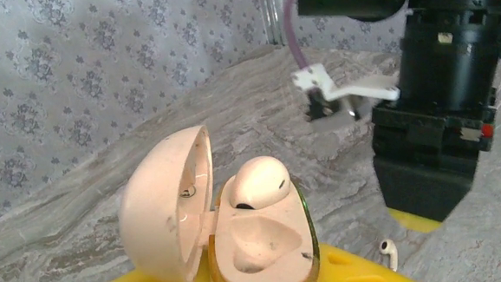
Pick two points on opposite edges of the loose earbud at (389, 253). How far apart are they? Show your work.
True size ≈ 2.6 cm
Edges: (384, 241), (397, 268)
Size in pixels = √((397 - 384)² + (268 - 241)²) = 30 px
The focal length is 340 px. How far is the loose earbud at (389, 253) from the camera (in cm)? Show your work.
Depth = focal length × true size / size in pixels = 340 × 2.6 / 30 = 29.5 cm
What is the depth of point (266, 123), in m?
0.548
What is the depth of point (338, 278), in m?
0.068
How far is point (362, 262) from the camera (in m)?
0.074
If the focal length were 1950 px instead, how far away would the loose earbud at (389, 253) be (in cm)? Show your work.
Depth = focal length × true size / size in pixels = 1950 × 2.6 / 30 = 169.0 cm
